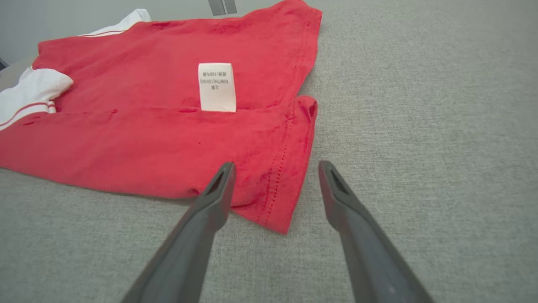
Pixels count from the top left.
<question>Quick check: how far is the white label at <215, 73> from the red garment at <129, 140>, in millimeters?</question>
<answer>87</answer>
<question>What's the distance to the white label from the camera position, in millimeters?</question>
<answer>140</answer>
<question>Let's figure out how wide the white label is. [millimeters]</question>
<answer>25</answer>
